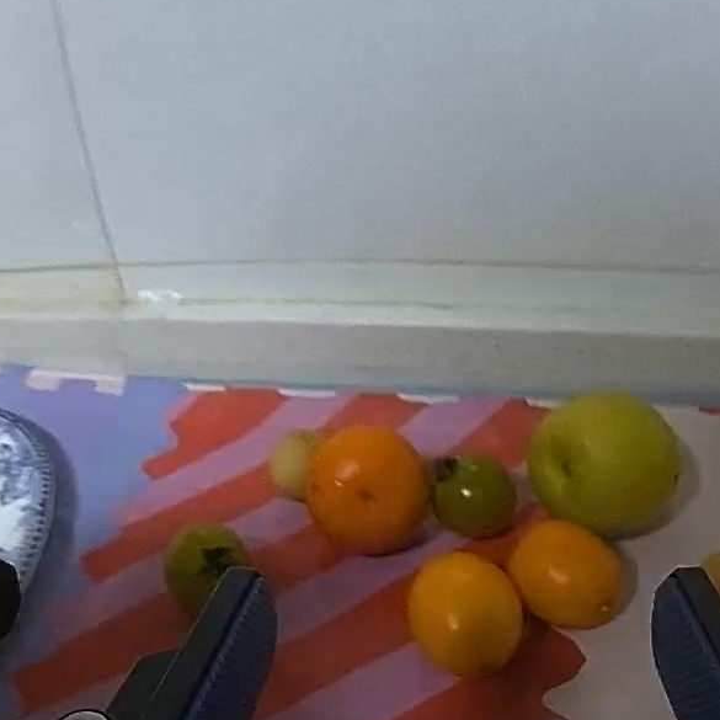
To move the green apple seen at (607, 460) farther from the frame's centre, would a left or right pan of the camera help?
Left.
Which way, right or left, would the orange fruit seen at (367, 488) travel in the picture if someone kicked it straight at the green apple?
Right.
